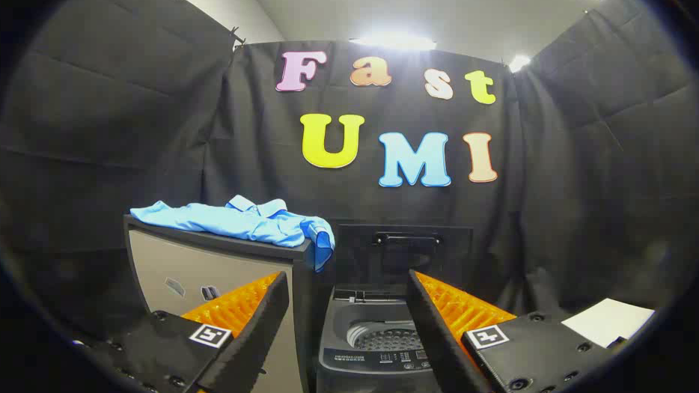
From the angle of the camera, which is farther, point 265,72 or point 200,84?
point 265,72

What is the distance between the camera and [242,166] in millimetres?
1090

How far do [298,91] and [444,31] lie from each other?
2.00 meters

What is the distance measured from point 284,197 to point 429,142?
0.77 m

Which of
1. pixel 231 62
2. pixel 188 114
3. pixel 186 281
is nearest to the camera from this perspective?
pixel 186 281

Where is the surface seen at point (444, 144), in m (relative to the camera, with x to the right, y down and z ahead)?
(0.482, -0.294, 1.146)

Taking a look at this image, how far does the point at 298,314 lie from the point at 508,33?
3076mm

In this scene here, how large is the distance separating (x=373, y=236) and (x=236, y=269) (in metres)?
0.34

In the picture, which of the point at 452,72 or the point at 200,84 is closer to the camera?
the point at 200,84

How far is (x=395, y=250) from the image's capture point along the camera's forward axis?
0.60m

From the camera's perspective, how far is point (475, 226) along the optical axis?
1.11 m

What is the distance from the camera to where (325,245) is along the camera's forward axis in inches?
16.99

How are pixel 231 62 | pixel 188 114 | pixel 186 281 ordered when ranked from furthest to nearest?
pixel 231 62 → pixel 188 114 → pixel 186 281

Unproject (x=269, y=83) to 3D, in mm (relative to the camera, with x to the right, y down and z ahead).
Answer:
(-441, -698, 1153)

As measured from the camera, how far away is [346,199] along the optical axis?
1.16 metres

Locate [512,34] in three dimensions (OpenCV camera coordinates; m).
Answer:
(1.752, -1.944, 1.593)

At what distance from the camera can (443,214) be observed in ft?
3.68

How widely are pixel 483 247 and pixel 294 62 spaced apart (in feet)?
5.10

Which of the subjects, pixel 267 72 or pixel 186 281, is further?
pixel 267 72

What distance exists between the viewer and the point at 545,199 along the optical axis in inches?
35.34

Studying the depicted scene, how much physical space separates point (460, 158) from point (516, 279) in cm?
82.0

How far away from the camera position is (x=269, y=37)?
77.09 inches

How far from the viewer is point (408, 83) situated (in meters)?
1.18
